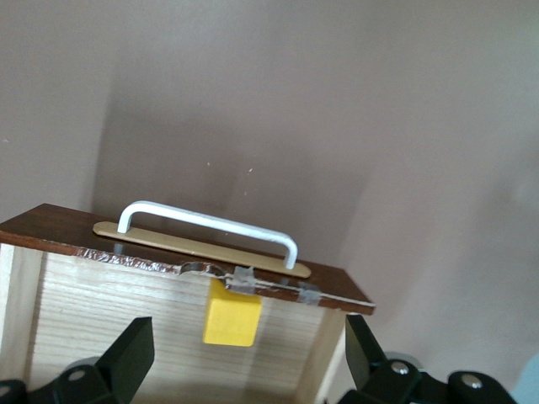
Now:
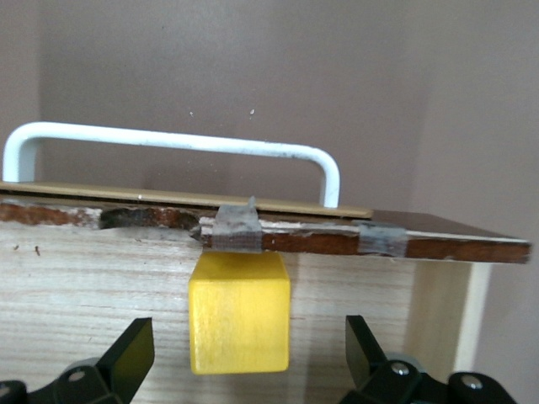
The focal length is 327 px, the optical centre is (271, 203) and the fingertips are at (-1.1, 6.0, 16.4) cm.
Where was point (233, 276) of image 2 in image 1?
[233, 298]
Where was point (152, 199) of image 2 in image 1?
[199, 255]
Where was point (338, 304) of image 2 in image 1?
[283, 311]
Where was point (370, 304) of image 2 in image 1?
[300, 313]
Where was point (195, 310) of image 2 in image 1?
[211, 312]
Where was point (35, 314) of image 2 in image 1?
[106, 295]
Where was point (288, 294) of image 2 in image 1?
[259, 311]
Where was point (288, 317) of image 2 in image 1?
[256, 322]
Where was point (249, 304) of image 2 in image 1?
[239, 313]
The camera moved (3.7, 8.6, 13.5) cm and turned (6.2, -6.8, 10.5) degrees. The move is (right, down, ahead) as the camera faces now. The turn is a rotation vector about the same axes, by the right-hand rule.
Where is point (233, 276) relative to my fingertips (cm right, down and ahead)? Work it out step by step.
In image 1: (233, 298)
Lens distortion: small
Corrected for the turn = (233, 298) rotated by (-6.2, 6.8, -10.5) degrees = (293, 339)
Parallax in y = 339 - 276 = 63 px
Pixels from centre = 339 - 203 = 136 px
Depth = (focal length * move down - pixels from centre * move ahead) / parallax = (327 * 8.6 - 136 * 13.5) / 63 = (2812.2 - 1836) / 63 = 976.2 / 63 = 15.5 cm
Right of the camera = (x - centre x) * depth / focal length = (233 - 271) * 15.5 / 327 = -1.8 cm
Down from the camera = (y - centre y) * depth / focal length = (276 - 203) * 15.5 / 327 = 3.5 cm
From the fingertips = (right, down, depth) - fingertips = (-1.8, 3.5, 15.5) - (-1.1, 6.0, 16.4) = (-0.7, -2.5, -0.9) cm
Between the fingers? no
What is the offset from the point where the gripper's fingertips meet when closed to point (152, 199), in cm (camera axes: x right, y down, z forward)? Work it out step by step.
In image 1: (199, 255)
Lens distortion: small
Corrected for the turn = (199, 255) rotated by (-6.2, 6.8, -10.5) degrees = (251, 300)
Parallax in y = 300 - 199 = 101 px
Pixels from centre = 300 - 203 = 97 px
Depth = (focal length * move down - pixels from centre * move ahead) / parallax = (327 * 8.6 - 97 * 13.5) / 101 = (2812.2 - 1309.5) / 101 = 1502.7 / 101 = 14.9 cm
Right of the camera = (x - centre x) * depth / focal length = (152 - 271) * 14.9 / 327 = -5.4 cm
Down from the camera = (y - centre y) * depth / focal length = (199 - 203) * 14.9 / 327 = -0.2 cm
From the fingertips = (right, down, depth) - fingertips = (-5.4, -0.2, 14.9) - (-1.1, 6.0, 16.4) = (-4.3, -6.2, -1.5) cm
Between the fingers? no
